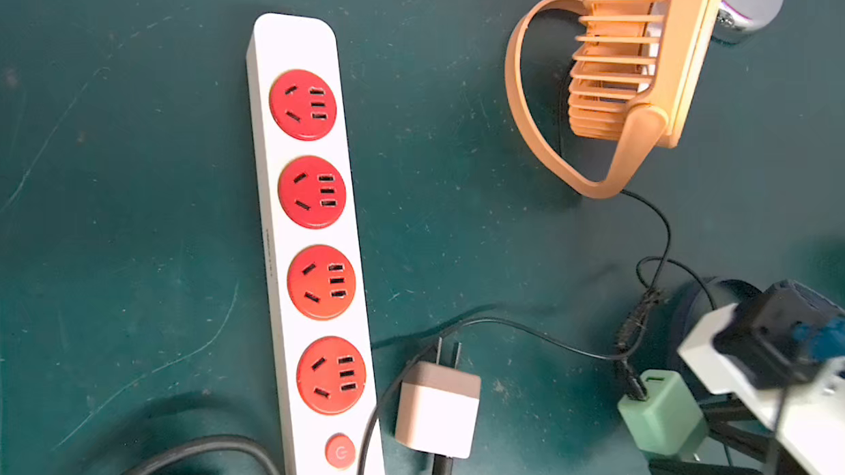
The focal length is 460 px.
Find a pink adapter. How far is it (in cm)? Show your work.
Pixel: (439, 409)
Edges: (400, 391), (479, 405)
Apparent span = √((479 - 400)² + (405 - 391)²) = 80 px
Actual span ≈ 4.5 cm
Distance from the camera = focal length · actual span / apparent span = 460 · 4.5 / 80 = 25.9 cm
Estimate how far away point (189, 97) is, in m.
0.248
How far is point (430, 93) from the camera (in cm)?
30.4
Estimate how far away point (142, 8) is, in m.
0.245
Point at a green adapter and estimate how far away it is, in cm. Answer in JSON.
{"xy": [662, 413], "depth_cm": 28.0}
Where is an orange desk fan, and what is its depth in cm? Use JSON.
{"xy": [644, 26], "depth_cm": 24.5}
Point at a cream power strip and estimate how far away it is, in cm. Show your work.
Pixel: (317, 267)
Edges: (267, 272), (361, 262)
Apparent span = √((361 - 267)² + (272 - 262)²) = 95 px
Actual span ≈ 4.9 cm
Distance from the camera = focal length · actual span / apparent span = 460 · 4.9 / 95 = 23.7 cm
